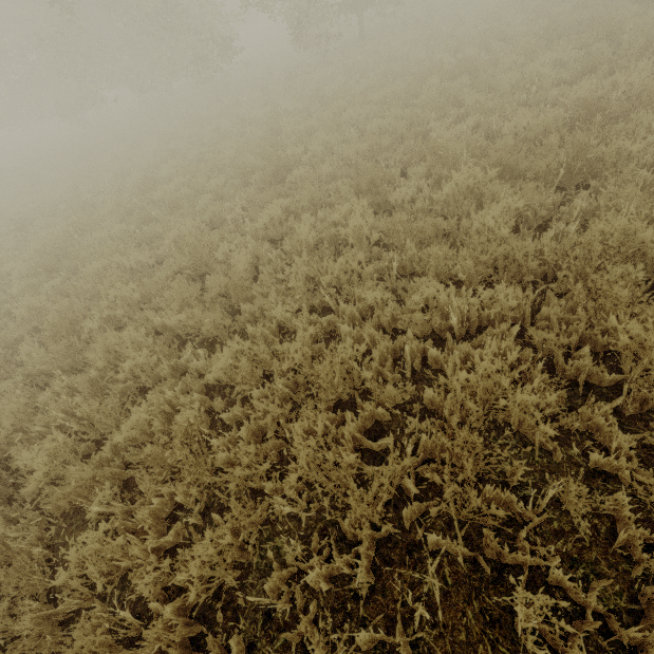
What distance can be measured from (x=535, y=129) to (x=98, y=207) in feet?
35.9

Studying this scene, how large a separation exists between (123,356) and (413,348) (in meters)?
3.97

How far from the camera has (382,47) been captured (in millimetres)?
14547

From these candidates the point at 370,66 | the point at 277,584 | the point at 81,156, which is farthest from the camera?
the point at 81,156

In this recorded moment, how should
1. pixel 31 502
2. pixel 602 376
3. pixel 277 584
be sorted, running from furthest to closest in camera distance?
1. pixel 31 502
2. pixel 602 376
3. pixel 277 584

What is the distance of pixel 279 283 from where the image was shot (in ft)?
16.7

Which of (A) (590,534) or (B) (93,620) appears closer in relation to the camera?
(A) (590,534)

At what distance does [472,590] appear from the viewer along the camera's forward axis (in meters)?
2.41

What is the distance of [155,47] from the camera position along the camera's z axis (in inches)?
685

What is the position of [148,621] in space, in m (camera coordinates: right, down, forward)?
(-1.47, 2.43, 2.81)

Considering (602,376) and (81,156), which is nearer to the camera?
(602,376)

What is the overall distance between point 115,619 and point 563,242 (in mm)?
5438

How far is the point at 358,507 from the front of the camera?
8.84ft

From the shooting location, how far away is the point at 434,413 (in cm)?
335

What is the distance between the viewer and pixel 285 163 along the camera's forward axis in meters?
7.72

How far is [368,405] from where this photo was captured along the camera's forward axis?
326cm

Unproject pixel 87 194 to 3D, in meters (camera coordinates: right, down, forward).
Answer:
(-8.46, -4.66, 11.86)

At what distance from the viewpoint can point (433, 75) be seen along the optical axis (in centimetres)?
903

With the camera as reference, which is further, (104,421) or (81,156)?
(81,156)

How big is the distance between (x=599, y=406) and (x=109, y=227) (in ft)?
32.7

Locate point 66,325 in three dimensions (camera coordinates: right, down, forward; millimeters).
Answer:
(-4329, -19, 5603)

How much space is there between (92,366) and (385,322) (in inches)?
171

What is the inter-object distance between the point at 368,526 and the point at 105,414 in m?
3.34
